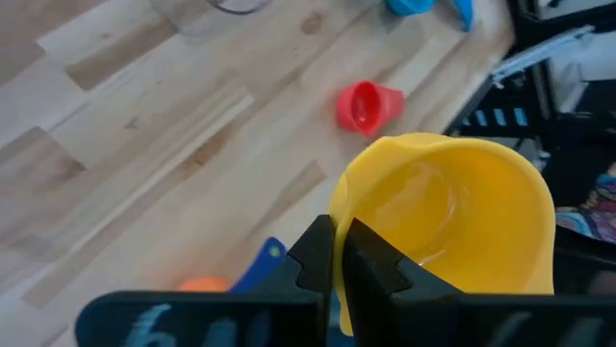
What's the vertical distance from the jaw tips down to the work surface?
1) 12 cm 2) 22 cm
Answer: 2)
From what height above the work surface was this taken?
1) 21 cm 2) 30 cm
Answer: 2)
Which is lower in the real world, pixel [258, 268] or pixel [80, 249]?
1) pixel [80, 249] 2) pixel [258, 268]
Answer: 1)
